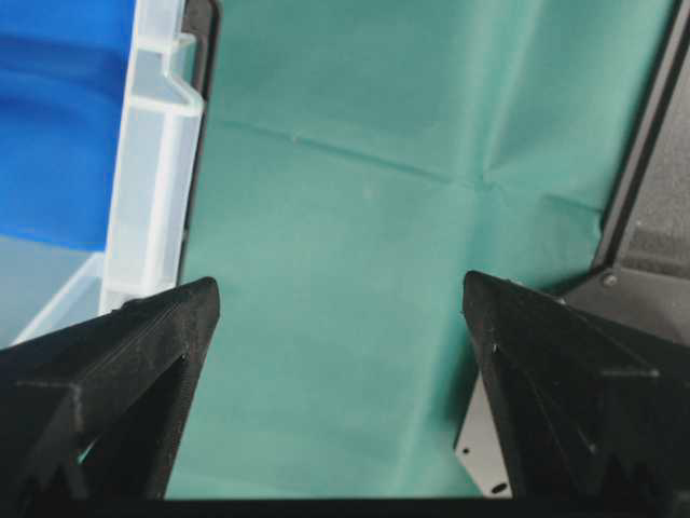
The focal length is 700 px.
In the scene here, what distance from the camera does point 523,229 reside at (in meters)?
0.429

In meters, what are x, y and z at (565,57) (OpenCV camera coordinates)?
(0.127, -0.119, 0.397)

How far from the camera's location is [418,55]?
0.392 m

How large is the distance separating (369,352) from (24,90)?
25.3cm

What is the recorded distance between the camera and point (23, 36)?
1.232ft

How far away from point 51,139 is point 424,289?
0.233 meters

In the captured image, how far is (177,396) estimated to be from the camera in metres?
0.137

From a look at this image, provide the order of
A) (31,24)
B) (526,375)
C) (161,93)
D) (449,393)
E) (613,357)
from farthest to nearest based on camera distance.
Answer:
(449,393), (31,24), (161,93), (526,375), (613,357)

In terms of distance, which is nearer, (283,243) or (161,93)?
(161,93)

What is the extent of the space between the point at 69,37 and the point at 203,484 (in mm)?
297

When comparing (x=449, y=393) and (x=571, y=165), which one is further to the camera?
(x=449, y=393)

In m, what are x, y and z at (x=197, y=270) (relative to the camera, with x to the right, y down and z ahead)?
(-0.087, 0.001, 0.429)

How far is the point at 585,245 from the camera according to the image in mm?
432

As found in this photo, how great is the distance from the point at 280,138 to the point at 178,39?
162 mm

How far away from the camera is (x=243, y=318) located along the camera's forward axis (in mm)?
441

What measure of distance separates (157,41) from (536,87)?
0.239 metres

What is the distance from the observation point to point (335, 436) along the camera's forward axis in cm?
47.3

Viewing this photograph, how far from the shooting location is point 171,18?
24.0cm

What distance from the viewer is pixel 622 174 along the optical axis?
1.371 ft

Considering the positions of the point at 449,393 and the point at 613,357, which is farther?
the point at 449,393

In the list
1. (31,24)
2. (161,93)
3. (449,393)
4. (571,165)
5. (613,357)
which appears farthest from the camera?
(449,393)

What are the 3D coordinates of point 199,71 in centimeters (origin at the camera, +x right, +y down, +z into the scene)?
(-6.0, -8.4, 29.9)

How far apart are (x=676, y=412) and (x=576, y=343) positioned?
0.025 metres
